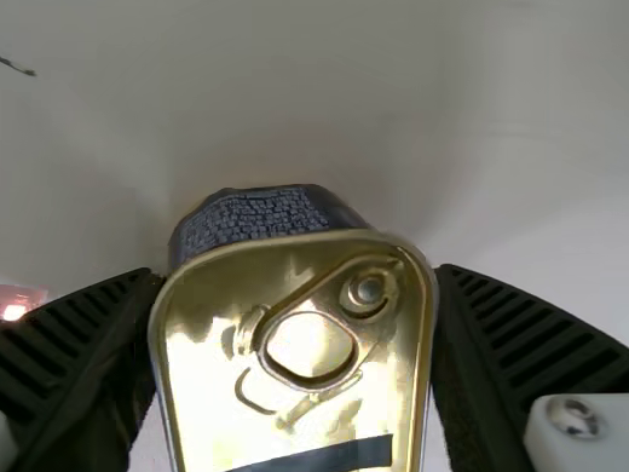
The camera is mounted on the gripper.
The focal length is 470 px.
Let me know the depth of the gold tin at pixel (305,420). 0.097 meters
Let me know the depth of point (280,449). 0.098 meters
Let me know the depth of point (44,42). 0.102 meters
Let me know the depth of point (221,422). 0.096 meters
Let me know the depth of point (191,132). 0.115 meters
